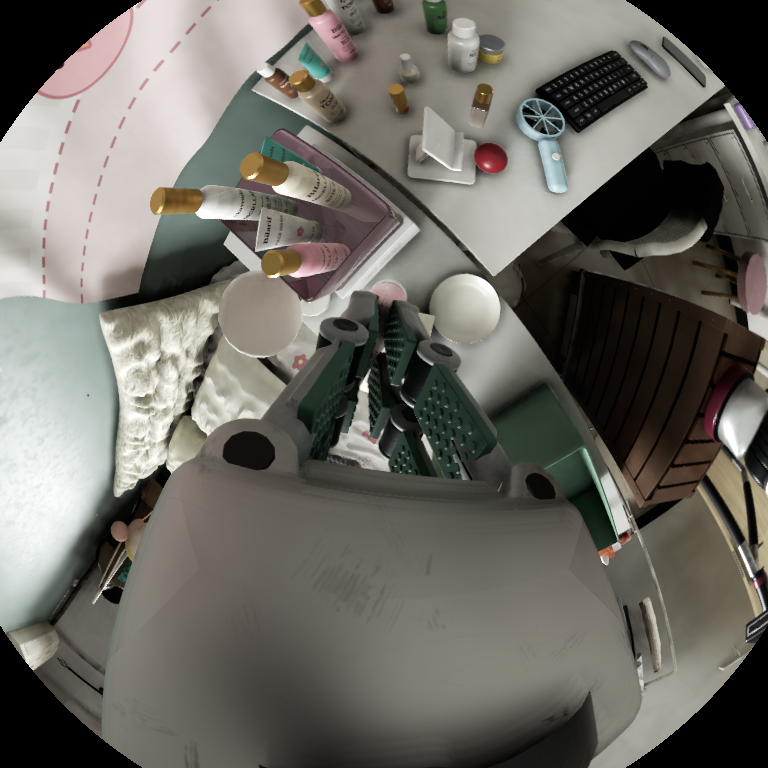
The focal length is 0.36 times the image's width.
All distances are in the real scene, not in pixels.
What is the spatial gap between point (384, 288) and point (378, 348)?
0.178 ft

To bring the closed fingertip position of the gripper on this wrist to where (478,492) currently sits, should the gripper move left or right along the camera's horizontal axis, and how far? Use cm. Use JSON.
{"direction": "right", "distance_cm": 2.4}

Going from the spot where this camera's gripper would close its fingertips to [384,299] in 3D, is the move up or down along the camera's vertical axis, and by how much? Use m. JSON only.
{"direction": "up", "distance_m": 0.027}

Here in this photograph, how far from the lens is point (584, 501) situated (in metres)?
0.55

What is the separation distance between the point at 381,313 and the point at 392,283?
0.11 metres

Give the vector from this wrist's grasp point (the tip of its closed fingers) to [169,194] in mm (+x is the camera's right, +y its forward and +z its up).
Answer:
(-167, 5, 140)

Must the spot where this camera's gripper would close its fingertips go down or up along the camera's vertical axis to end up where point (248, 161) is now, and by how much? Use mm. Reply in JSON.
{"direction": "up", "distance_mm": 151}

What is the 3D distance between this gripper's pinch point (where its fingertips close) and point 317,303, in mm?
406

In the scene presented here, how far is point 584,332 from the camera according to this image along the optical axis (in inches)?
33.52

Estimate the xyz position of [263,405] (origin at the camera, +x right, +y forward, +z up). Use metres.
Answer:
(-0.406, 0.858, -0.072)

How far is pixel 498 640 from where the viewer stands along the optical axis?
2.1 cm

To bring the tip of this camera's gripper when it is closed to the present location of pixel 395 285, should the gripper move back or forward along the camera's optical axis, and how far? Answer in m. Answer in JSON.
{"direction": "forward", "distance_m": 0.077}

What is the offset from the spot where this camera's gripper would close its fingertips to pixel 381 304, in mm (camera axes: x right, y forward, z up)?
(4, -11, 22)

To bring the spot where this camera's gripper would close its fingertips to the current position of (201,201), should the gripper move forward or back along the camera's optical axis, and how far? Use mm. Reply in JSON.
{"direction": "forward", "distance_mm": 41}

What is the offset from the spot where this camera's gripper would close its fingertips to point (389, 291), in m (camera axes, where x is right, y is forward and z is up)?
(0.009, 0.026, 0.041)

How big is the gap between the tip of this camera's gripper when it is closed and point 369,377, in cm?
2.2

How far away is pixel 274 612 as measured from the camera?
19mm

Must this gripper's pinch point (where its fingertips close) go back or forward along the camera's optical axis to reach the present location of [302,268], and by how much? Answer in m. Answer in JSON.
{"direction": "forward", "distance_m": 0.112}

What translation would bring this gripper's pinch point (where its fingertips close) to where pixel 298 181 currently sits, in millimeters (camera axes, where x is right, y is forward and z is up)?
(-69, 57, 164)
